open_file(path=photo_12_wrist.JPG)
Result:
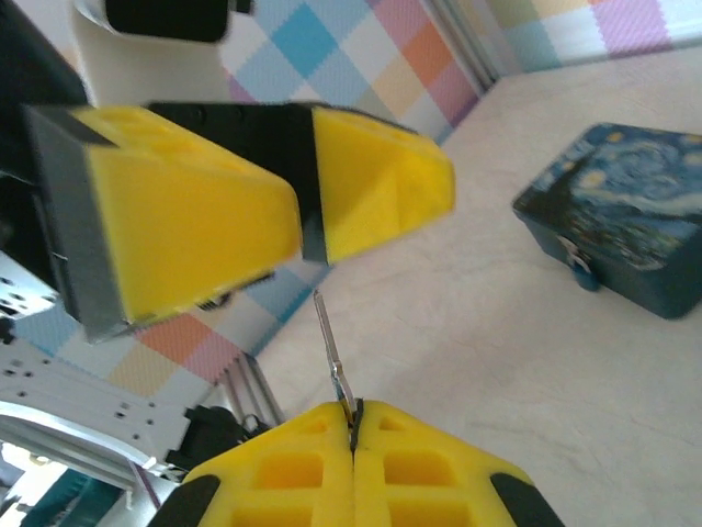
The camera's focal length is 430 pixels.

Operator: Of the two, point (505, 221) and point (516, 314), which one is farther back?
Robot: I think point (505, 221).
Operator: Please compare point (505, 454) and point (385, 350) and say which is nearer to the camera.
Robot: point (505, 454)
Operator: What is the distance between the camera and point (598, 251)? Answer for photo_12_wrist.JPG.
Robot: I'd say 35.4 cm.
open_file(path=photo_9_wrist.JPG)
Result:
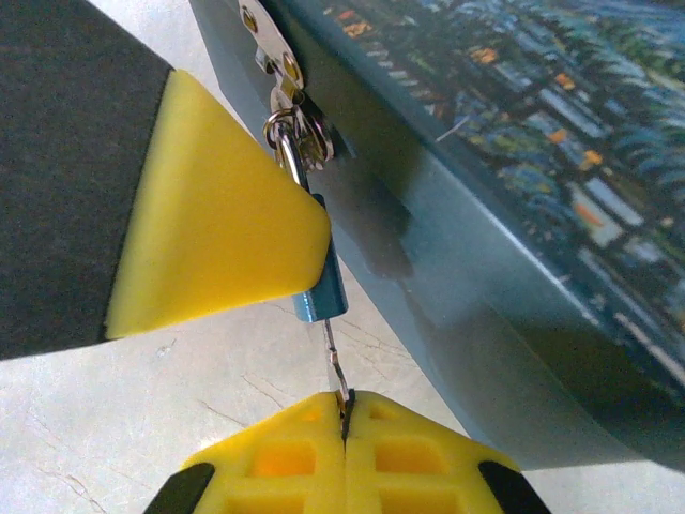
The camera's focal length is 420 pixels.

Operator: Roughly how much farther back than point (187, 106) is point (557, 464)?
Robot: Point (557, 464) sits 2.2 cm further back.
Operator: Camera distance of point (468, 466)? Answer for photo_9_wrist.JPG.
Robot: Estimated at 6.2 cm.
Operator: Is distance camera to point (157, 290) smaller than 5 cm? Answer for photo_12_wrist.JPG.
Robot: no
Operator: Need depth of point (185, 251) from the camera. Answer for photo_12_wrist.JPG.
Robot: Looks like 8.1 cm.
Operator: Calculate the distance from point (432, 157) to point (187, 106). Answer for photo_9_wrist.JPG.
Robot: Best guess: 3.1 cm.
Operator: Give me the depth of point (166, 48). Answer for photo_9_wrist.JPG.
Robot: That's 25.2 cm.
